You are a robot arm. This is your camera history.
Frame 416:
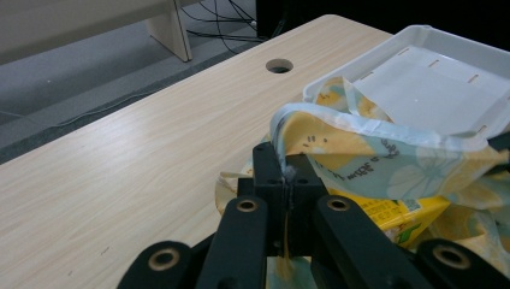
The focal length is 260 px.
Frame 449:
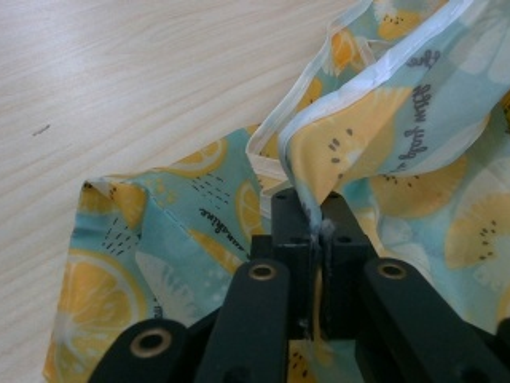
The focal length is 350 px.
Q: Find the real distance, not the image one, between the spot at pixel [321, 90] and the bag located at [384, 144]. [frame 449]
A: approximately 3.8 inches
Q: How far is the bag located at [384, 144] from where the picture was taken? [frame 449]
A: approximately 4.2 inches
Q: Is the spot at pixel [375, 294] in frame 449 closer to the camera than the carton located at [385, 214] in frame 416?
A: yes
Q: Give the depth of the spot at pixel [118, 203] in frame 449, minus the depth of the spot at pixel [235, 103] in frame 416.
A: -10.5 inches
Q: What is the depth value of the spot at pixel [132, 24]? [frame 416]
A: approximately 86.1 inches
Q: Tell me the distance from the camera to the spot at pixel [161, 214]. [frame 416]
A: approximately 11.4 inches
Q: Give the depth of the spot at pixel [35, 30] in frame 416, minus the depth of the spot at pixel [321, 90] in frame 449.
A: 37.2 inches
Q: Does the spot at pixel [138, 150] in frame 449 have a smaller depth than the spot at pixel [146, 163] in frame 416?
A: yes
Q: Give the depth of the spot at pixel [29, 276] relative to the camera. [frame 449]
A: approximately 5.8 inches
